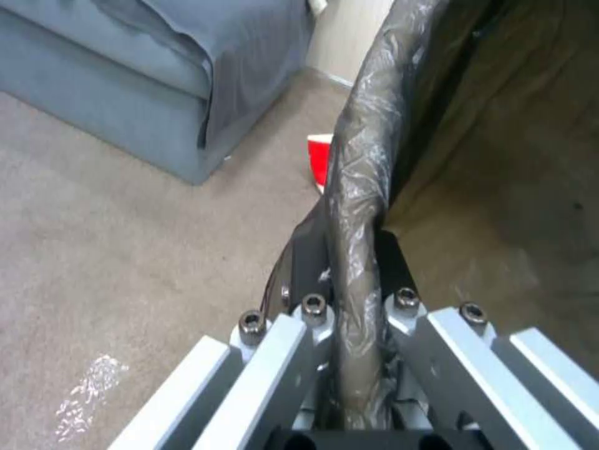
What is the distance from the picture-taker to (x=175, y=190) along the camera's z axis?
25.63 inches

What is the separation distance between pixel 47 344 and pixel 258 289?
0.308 meters

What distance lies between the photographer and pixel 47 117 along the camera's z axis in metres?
0.701

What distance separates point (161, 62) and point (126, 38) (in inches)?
2.75

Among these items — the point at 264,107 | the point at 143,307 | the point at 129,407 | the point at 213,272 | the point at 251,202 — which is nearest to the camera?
the point at 129,407

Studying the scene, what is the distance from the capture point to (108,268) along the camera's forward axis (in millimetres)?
504

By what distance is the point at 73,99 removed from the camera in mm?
656

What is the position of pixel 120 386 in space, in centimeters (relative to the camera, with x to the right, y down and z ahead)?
(-23.8, 15.6, 40.4)

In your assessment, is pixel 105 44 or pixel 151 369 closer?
pixel 151 369

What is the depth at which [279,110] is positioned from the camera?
97.3 centimetres

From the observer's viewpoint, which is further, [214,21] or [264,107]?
[264,107]

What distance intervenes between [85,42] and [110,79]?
0.189 ft

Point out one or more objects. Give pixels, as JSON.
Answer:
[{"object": "trash can", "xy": [359, 206]}]

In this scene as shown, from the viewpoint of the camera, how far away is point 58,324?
0.432 m

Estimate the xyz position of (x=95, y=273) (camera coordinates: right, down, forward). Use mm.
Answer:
(-330, 53, 493)

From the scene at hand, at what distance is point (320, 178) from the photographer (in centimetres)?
74.6

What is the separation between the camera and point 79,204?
569 mm

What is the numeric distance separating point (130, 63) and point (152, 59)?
5.4cm
